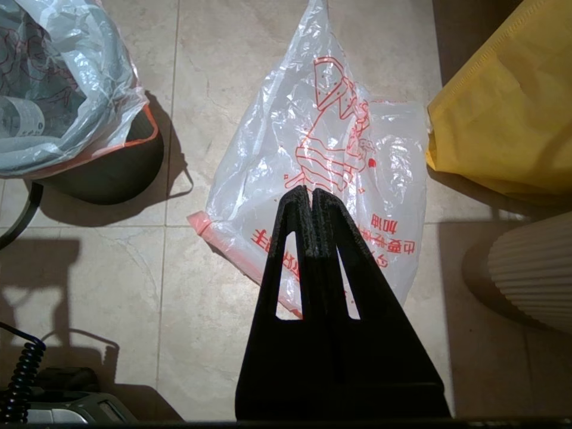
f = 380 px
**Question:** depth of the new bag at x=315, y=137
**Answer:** 63.1 cm.

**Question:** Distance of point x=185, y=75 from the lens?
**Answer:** 72.6 cm.

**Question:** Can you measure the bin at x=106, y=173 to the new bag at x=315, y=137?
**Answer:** 32.7 cm.

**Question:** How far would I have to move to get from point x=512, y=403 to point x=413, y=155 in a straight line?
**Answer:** 44.5 cm.

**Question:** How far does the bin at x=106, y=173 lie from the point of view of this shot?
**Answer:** 55.1 cm.

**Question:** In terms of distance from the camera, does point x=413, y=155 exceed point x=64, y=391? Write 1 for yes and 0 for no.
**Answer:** 1

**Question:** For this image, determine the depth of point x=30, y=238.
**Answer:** 66.9 cm.

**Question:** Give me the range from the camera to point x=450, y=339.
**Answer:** 64.6 cm.

